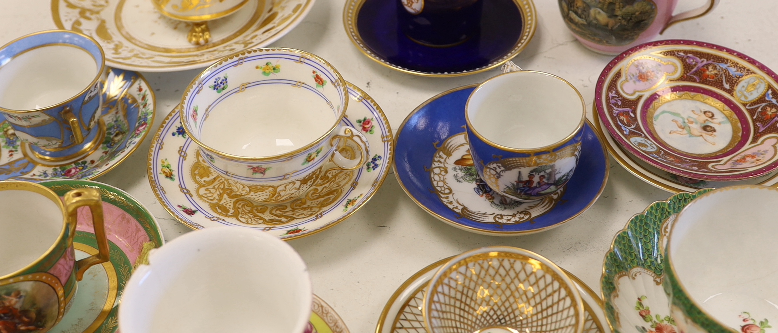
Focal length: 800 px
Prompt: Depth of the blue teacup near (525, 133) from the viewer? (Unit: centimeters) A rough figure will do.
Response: Maybe 50 cm.

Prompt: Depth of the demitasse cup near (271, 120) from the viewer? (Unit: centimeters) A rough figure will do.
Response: Maybe 51 cm.

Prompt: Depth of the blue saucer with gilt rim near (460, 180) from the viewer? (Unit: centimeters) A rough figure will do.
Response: Maybe 48 cm.

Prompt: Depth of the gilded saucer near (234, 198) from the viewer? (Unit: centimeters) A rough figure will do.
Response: Maybe 47 cm.

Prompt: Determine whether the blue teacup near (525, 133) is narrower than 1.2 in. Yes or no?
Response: No.

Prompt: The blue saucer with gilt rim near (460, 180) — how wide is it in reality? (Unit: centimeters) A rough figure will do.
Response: Maybe 12 cm.

